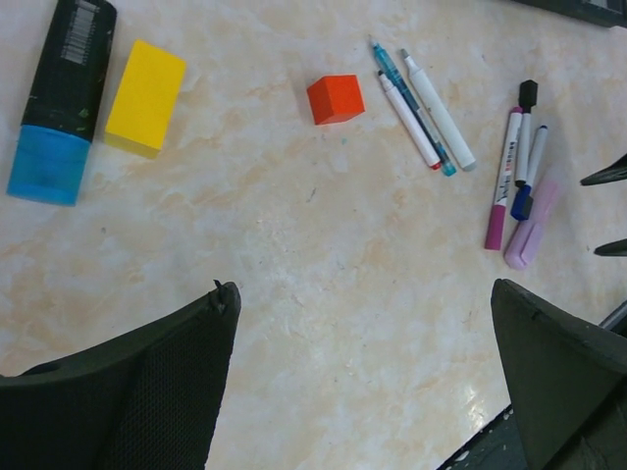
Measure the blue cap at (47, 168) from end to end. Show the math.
Real span ~ 3.3 cm
Edge pixels: (39, 201), (57, 131)
Span in pixels = sqrt((57 - 39)**2 + (201 - 131)**2) = 72 px
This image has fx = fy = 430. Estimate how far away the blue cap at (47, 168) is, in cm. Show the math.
Depth = focal length * real span / span in pixels = 430 * 3.3 / 72 = 19.7 cm
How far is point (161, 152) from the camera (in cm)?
23.1
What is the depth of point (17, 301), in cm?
19.3
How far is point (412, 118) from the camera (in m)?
0.323
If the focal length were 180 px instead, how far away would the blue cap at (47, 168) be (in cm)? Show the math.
Depth = focal length * real span / span in pixels = 180 * 3.3 / 72 = 8.2 cm
